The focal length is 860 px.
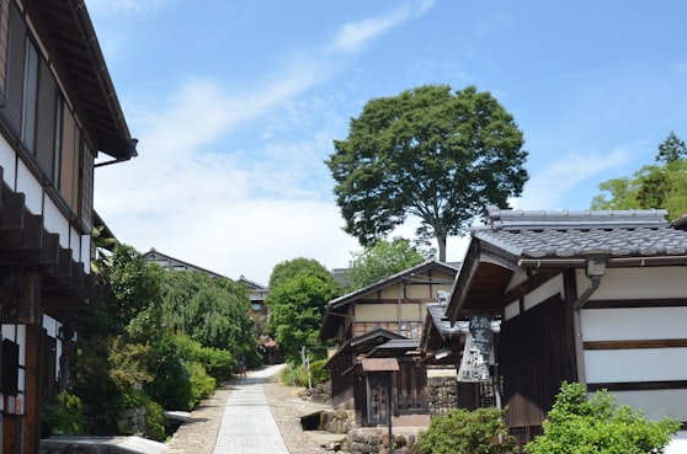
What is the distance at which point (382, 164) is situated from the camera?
56465mm

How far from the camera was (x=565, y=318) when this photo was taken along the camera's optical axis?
11554 mm

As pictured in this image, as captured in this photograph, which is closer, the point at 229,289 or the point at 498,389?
the point at 498,389

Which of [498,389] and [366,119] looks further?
[366,119]

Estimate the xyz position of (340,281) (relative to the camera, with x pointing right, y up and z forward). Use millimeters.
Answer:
(-267, -3804, 60025)

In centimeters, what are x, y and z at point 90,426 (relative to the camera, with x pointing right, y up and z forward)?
(-708, -559, 2328)

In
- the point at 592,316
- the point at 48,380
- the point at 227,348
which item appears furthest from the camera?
the point at 227,348

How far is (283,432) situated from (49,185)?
18336 mm

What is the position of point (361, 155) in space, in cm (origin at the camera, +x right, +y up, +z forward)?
(113, 476, 5777)

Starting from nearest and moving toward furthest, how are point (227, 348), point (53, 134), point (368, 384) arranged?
point (53, 134)
point (368, 384)
point (227, 348)

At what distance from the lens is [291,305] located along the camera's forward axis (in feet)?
183

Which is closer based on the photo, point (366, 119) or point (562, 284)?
point (562, 284)

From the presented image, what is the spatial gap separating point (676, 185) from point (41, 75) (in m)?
38.8

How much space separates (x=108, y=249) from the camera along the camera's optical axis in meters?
27.5

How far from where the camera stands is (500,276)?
14326 millimetres

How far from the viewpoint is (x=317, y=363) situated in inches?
1823

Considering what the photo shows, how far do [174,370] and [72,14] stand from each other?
921 inches

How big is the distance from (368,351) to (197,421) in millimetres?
7160

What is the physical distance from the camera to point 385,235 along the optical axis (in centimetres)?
5825

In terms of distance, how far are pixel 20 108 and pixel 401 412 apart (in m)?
21.2

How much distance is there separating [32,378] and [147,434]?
944 centimetres

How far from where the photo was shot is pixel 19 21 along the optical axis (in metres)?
11.7

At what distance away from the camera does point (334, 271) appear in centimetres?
6173
